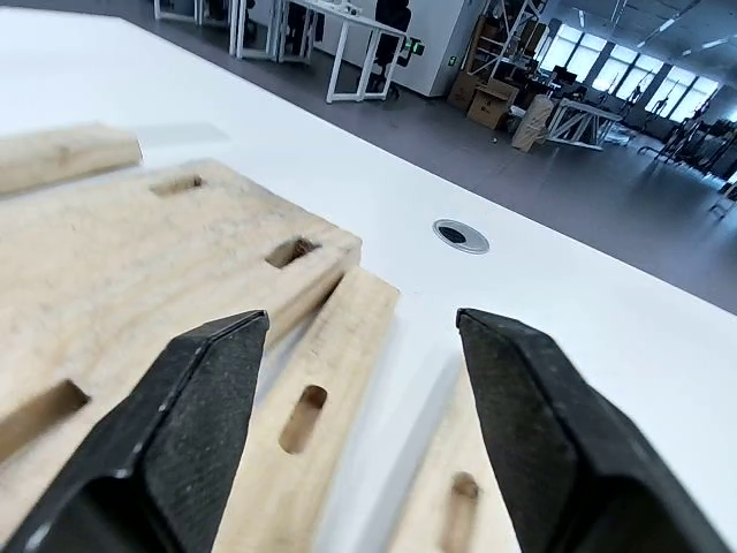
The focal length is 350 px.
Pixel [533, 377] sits 6.3 centimetres from the camera.
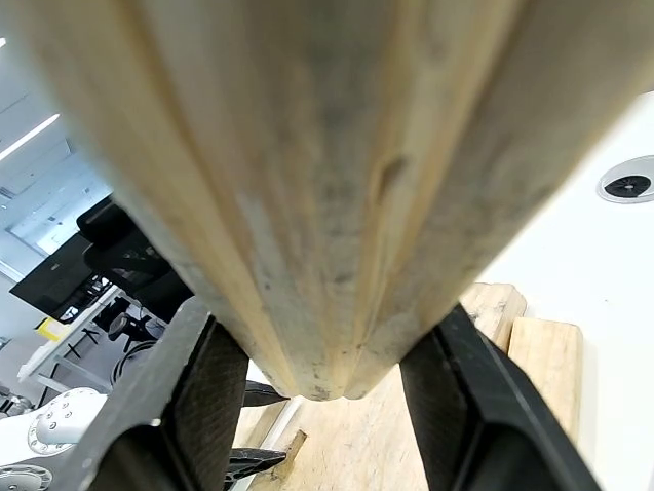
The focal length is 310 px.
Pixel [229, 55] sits 3.4 centimetres from the camera.
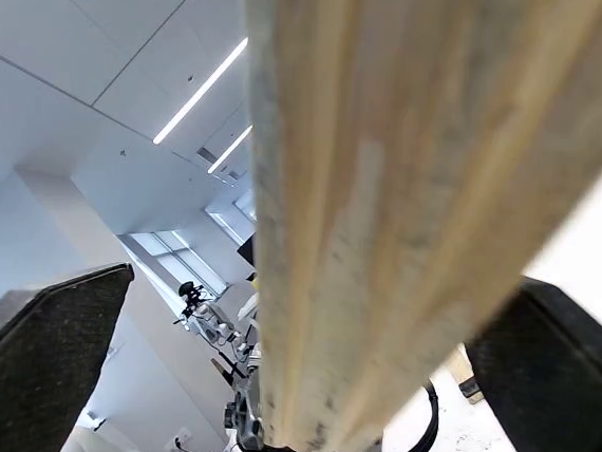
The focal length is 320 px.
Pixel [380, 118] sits 4.9 centimetres from the camera.
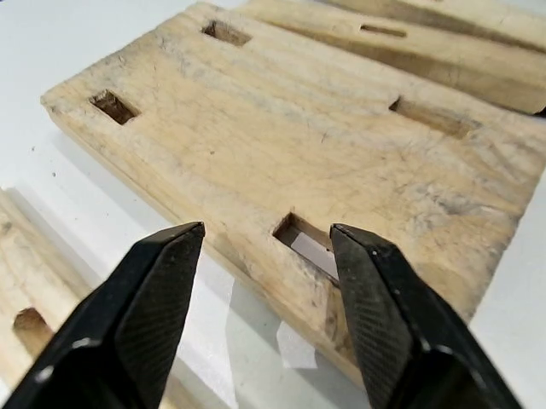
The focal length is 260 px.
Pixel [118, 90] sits 15.4 centimetres from the camera.
